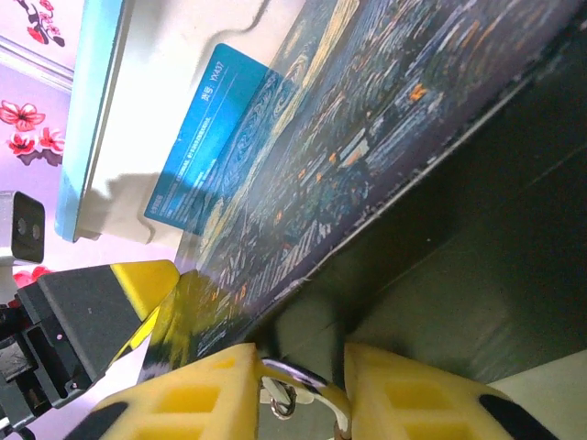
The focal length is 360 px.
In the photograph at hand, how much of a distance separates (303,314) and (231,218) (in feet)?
0.258

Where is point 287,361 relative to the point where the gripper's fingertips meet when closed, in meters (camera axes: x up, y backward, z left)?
(0.002, 0.006, 0.004)

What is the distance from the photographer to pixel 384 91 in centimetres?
7.1

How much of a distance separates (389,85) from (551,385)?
0.098 meters

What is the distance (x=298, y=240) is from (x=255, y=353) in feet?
0.095

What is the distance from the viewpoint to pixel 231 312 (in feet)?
0.339

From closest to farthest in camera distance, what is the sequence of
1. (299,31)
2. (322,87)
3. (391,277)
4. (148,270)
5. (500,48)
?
(500,48) → (391,277) → (322,87) → (299,31) → (148,270)

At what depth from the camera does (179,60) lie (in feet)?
0.619

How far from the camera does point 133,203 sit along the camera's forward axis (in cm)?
29.1

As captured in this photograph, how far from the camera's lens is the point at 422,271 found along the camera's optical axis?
70mm

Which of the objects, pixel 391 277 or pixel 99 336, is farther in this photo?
pixel 99 336

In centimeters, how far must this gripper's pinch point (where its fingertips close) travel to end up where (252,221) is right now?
4.8

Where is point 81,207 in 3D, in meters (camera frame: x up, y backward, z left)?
(0.010, -0.279, 0.169)

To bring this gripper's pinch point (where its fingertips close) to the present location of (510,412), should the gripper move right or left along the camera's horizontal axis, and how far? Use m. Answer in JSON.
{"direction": "right", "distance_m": 0.033}

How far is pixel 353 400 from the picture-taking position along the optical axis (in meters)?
0.076

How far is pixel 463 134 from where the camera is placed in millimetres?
49

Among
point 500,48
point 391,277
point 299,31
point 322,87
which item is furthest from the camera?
point 299,31

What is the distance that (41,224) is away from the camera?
0.814 feet

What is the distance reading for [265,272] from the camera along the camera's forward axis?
0.091 metres

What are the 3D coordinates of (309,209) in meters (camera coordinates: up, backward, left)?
(0.003, -0.082, -0.003)

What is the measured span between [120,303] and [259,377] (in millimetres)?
134

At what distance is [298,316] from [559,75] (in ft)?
0.201

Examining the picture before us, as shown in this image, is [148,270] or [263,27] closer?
[263,27]

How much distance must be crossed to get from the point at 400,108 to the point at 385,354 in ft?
0.177

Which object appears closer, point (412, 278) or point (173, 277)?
point (412, 278)

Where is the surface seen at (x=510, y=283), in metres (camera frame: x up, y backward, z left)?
(-0.013, -0.074, -0.045)

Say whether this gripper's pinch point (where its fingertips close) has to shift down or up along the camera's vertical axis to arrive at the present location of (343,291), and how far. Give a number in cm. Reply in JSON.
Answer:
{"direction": "up", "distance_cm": 2.2}
